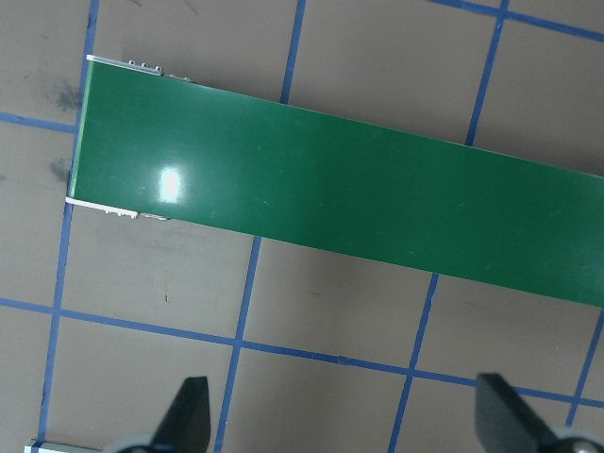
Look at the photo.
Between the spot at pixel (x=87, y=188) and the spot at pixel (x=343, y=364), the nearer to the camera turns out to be the spot at pixel (x=87, y=188).
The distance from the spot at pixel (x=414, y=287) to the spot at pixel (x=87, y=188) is 16.5in.
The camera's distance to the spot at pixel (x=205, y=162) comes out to 19.0in.
